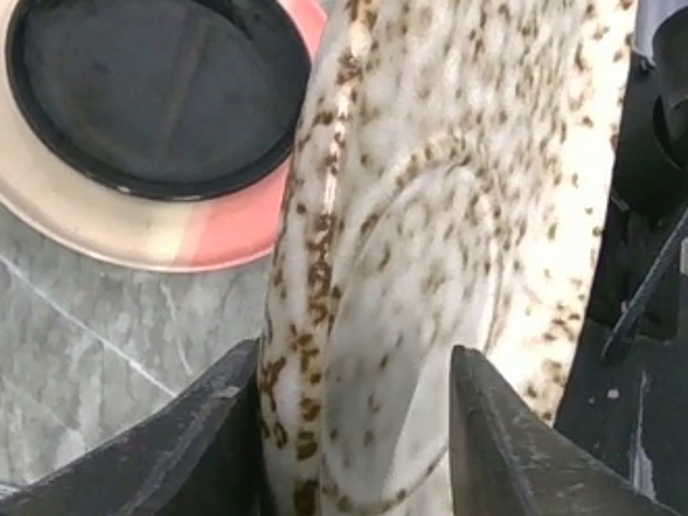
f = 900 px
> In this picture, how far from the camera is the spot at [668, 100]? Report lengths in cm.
About 44.9 cm from the camera.
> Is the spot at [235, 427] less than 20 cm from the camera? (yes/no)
yes
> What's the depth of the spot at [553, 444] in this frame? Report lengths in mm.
Close to 99 mm.
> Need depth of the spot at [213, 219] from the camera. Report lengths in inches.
It's 17.7 in away.
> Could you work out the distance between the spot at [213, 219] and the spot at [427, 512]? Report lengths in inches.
Best guess: 11.8 in.
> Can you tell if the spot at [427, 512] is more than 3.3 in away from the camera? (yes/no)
yes
